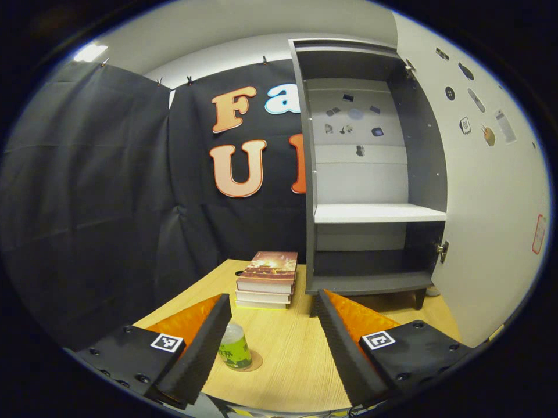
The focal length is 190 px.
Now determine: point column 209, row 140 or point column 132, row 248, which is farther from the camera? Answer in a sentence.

Depth comparison of point column 209, row 140 and point column 132, row 248: the farther is point column 209, row 140.

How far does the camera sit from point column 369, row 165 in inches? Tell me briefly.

Point column 369, row 165 sits 23.7 inches from the camera.

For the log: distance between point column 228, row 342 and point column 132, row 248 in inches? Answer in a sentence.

Going straight from point column 228, row 342 to point column 132, row 248 covers 29.1 inches.

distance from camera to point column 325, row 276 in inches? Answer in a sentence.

From the viewpoint of this photo, point column 325, row 276 is 18.1 inches away.

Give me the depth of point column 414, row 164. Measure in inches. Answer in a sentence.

The camera is separated from point column 414, row 164 by 19.6 inches.

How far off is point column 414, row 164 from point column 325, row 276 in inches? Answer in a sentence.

distance from point column 325, row 276 to point column 414, row 164 is roughly 20.2 inches

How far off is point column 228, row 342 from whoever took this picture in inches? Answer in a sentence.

The camera is separated from point column 228, row 342 by 9.1 inches.

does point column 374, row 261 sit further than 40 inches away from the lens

no

